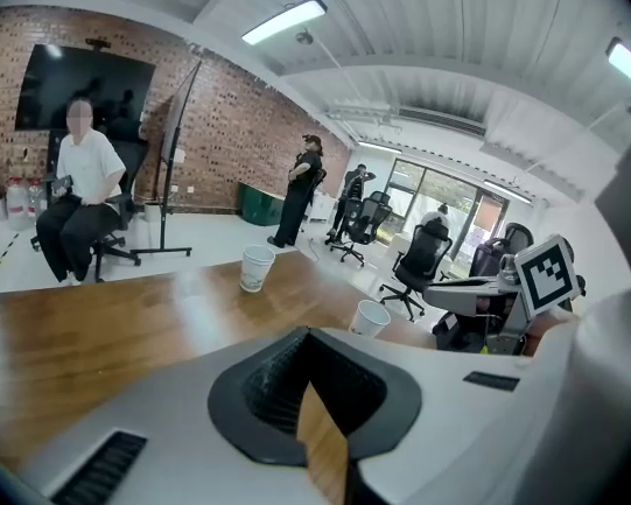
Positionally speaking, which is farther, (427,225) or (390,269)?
(390,269)

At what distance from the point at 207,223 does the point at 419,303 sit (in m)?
3.183

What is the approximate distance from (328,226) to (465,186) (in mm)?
3958

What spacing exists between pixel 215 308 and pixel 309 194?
205.4cm

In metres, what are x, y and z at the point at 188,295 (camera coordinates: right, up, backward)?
(-0.262, -0.095, -0.316)

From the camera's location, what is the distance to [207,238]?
1904mm

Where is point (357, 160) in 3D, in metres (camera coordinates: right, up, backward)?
(1.361, 2.913, -5.078)

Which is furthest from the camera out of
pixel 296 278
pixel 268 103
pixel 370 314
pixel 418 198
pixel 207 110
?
pixel 418 198

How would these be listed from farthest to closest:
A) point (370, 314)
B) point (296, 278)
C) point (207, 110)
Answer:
point (207, 110) > point (296, 278) > point (370, 314)

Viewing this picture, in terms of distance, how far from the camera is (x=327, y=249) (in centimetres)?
301.8

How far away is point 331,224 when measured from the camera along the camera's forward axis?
4.797 meters

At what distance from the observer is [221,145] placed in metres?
2.160

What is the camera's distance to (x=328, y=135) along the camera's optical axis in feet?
12.769

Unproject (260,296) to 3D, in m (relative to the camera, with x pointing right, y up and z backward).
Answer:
(-0.130, -0.107, -0.407)

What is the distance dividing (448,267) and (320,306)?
4.422m

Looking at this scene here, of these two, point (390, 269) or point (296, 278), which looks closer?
point (296, 278)

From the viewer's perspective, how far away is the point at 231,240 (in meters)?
2.096

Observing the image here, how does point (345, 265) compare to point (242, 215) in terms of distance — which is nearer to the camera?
point (345, 265)

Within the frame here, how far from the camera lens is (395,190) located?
478.9 cm

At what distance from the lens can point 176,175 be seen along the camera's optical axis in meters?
1.893

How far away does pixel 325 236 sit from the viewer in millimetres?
3661

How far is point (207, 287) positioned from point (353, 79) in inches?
136.04

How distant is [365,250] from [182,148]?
3.740m
